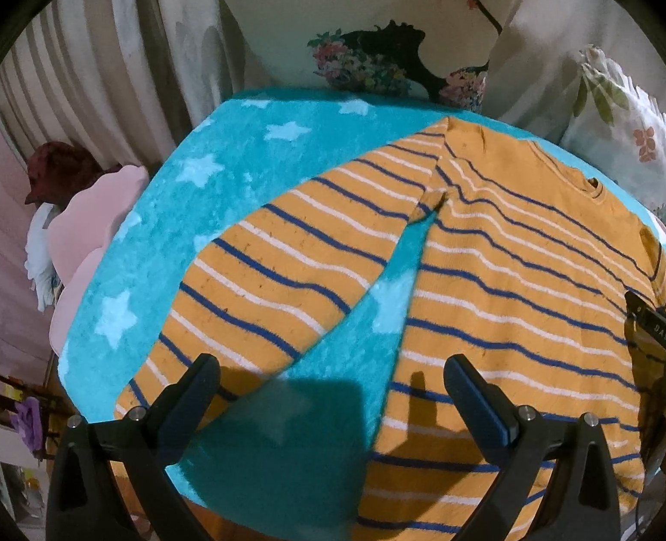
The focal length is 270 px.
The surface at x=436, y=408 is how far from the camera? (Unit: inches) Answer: 5.1 in
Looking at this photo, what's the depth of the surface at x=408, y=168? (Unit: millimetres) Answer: 209 mm
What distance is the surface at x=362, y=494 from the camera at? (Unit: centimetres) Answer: 10.5 cm
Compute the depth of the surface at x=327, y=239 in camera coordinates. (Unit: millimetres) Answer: 182 mm
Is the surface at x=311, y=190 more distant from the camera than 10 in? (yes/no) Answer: no
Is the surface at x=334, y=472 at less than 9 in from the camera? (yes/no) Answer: yes
